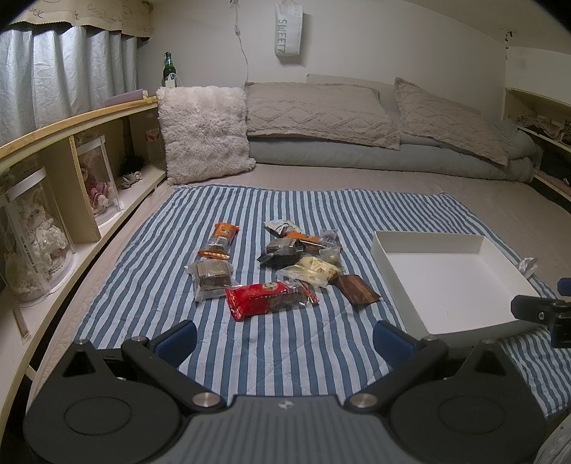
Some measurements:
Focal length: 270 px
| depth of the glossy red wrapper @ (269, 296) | 40.1 cm. |
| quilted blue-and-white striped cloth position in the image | (143, 257) |
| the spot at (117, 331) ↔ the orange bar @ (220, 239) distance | 27.5 cm. |
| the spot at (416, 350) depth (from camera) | 9.3 cm. |
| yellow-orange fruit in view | NO. |
